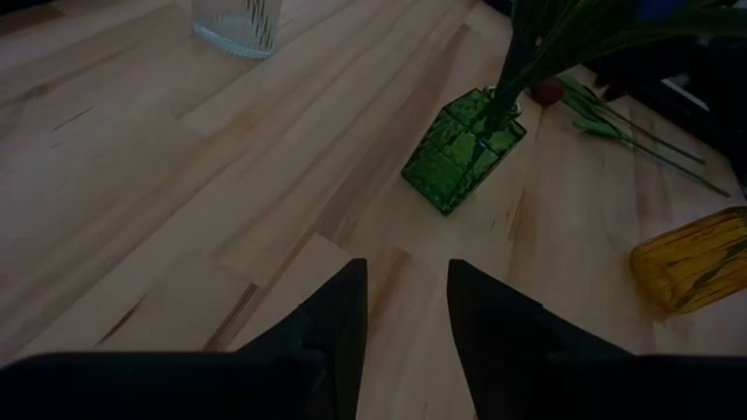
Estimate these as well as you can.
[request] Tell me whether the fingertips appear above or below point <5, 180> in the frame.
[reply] below
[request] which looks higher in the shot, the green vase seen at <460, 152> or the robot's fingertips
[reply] the green vase seen at <460, 152>
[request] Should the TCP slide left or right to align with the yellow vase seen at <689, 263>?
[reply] right
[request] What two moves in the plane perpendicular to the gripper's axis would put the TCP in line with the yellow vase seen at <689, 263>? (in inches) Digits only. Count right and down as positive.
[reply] (10, 4)
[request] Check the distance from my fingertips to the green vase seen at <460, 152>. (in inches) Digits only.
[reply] 7
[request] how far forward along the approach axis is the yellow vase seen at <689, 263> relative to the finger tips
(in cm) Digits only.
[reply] 18
